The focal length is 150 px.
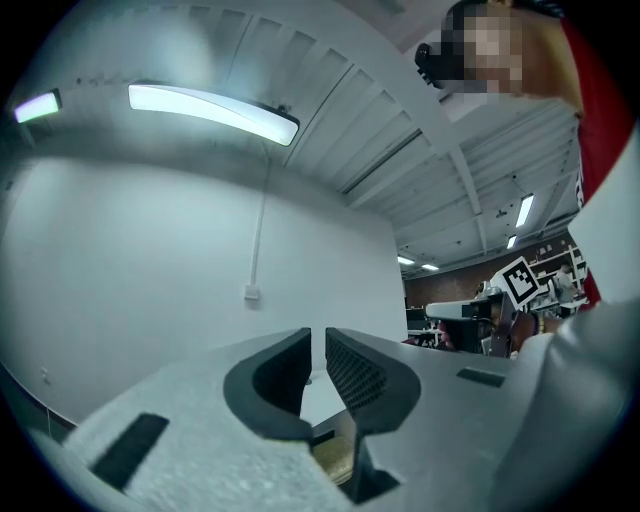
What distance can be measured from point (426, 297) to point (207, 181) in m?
6.572

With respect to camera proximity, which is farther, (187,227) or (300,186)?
(300,186)

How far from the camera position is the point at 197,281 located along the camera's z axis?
0.813m

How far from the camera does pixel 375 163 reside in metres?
1.480

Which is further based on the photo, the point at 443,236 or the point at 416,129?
the point at 443,236

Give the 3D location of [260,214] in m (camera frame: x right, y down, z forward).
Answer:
(-0.504, -0.337, 1.206)

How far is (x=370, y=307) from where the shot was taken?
5.270 feet

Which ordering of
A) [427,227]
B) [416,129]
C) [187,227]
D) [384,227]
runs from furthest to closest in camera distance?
[427,227] > [384,227] > [416,129] > [187,227]

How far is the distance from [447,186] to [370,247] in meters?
1.492

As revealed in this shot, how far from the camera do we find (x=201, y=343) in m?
0.713

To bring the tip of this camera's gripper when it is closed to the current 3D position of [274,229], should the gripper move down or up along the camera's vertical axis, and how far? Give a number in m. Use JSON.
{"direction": "up", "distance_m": 0.263}

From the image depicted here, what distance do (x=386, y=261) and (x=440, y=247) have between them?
10.675ft

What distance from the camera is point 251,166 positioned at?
1.295m

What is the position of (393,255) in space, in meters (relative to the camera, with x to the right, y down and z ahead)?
(1.160, 0.021, 2.248)

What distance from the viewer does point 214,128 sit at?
0.978m

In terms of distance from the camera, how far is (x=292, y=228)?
4.407 ft

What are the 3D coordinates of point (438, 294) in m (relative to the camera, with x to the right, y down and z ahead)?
(4.332, 1.480, 4.603)

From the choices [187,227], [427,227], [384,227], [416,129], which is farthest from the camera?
[427,227]

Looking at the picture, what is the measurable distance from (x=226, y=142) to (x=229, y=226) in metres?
0.936

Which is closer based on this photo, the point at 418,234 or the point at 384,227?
the point at 384,227

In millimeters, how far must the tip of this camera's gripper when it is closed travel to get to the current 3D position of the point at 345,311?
1401

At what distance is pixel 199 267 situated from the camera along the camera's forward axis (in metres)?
0.844

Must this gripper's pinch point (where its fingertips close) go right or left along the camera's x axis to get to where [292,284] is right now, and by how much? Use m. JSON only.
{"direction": "left", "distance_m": 0.229}

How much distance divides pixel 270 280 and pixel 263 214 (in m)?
0.565

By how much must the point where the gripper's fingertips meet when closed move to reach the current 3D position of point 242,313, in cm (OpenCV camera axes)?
(-53.2, 34.8, 80.6)

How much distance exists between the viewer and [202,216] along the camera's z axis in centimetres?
93.5

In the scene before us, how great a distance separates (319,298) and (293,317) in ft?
0.943
